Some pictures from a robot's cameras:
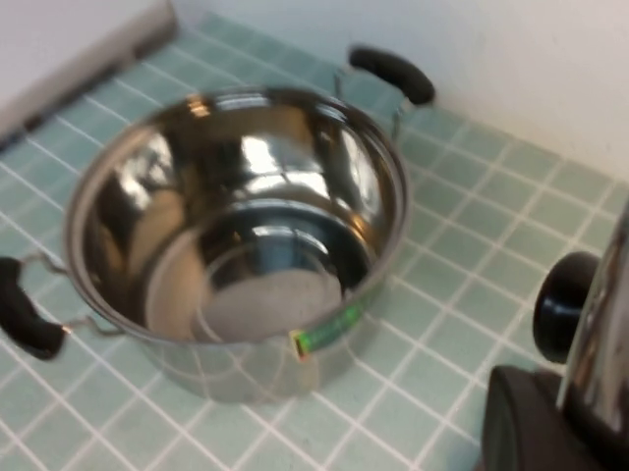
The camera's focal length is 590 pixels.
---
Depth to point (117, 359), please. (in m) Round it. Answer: 0.49
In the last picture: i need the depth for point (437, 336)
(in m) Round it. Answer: 0.48
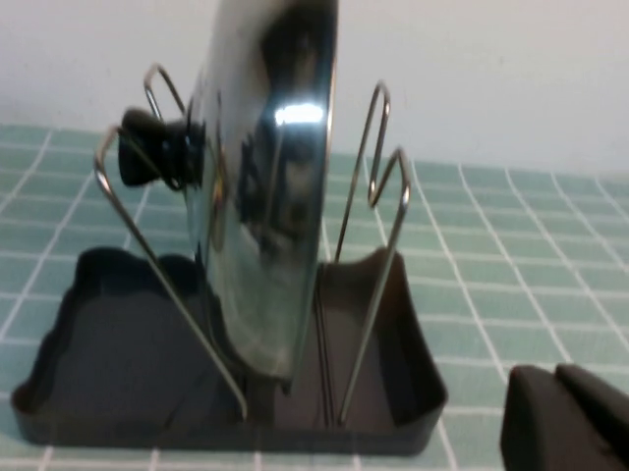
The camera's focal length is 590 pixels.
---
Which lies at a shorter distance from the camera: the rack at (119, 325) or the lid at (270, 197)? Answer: lid
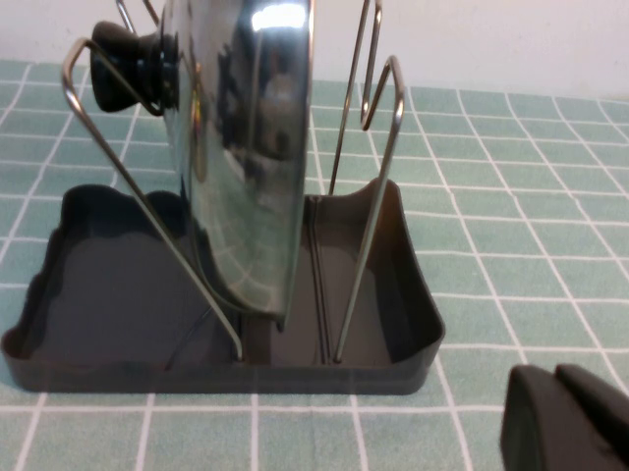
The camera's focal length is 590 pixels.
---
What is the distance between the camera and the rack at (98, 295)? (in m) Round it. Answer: 0.34
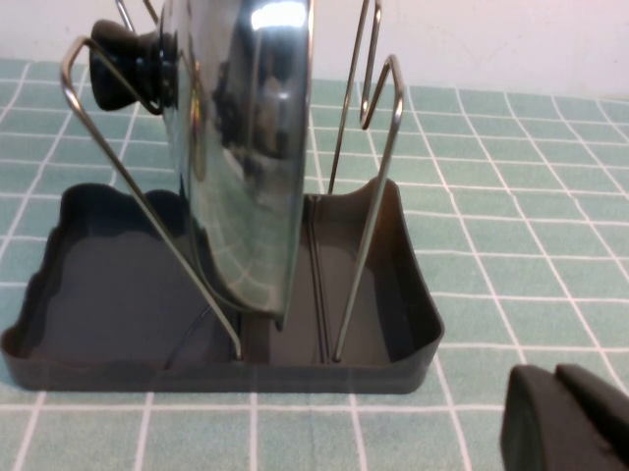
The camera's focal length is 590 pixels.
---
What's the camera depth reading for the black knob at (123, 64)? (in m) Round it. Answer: 0.25
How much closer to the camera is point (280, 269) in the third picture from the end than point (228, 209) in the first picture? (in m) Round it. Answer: 0.34
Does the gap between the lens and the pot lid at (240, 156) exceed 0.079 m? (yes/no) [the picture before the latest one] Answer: yes
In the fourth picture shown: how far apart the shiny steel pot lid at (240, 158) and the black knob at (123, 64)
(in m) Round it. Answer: 0.10
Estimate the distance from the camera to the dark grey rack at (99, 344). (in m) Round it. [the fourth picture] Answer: 0.32
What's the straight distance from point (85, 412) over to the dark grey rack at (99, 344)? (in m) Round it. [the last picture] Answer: 0.04
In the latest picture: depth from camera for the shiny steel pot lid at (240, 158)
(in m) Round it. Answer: 0.18
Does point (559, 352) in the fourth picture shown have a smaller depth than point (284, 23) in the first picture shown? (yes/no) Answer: yes
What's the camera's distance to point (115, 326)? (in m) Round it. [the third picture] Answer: 0.33
